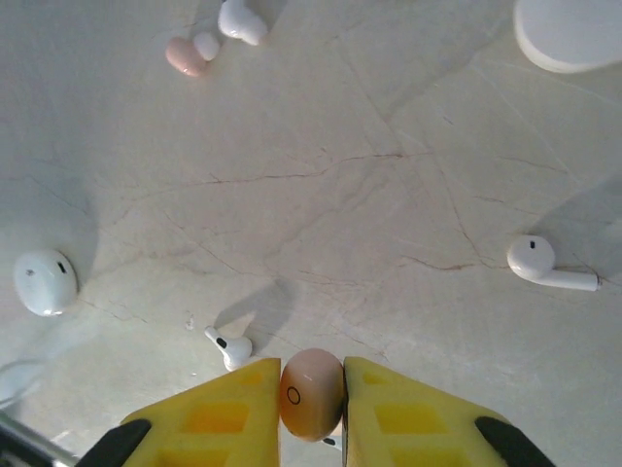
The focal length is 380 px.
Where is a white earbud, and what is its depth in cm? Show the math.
Position in the image: (530, 253)
Edges: (512, 243), (576, 289)
Size in pixels = √((576 - 512)² + (289 - 243)²) = 79 px
True size ≈ 3.0 cm
Depth = focal length × true size / size in pixels = 380 × 3.0 / 79 = 14.4 cm
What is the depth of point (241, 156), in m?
0.196
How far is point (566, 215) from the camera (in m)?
0.143
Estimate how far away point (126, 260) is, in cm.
24.7
